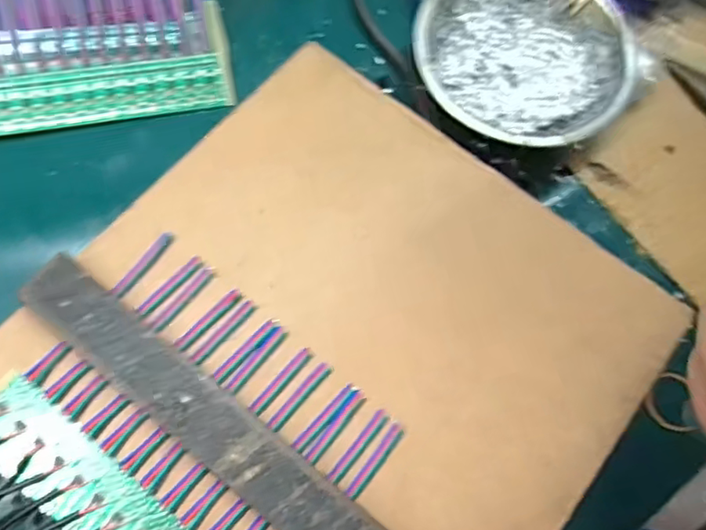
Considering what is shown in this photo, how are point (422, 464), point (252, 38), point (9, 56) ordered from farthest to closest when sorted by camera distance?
1. point (252, 38)
2. point (9, 56)
3. point (422, 464)

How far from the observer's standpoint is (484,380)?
0.299m

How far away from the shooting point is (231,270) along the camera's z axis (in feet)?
0.955

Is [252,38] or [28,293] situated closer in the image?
[28,293]

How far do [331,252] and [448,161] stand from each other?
86 mm

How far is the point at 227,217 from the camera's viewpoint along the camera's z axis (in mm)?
300

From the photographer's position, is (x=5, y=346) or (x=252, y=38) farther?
(x=252, y=38)

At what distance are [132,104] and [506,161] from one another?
23.3cm

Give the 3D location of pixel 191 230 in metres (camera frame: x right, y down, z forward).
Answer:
(-0.082, -0.017, 0.292)

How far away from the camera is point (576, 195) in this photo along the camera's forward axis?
39.0cm

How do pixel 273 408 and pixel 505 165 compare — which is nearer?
pixel 273 408

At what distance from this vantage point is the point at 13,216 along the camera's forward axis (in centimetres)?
30.8

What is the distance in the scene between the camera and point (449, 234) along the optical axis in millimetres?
324

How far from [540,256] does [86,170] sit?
256 mm

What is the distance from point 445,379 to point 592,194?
0.566 ft

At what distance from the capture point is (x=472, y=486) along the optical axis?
0.278 metres

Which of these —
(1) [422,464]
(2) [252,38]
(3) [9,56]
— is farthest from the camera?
(2) [252,38]

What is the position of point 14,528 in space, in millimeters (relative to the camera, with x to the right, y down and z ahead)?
(-143, 112, 229)

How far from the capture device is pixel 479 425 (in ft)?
0.949

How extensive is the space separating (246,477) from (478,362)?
12.9cm

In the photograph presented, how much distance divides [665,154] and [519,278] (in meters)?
0.157

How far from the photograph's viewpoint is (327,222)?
313 mm

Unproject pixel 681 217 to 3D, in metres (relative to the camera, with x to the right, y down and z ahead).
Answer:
(0.189, -0.027, 0.374)
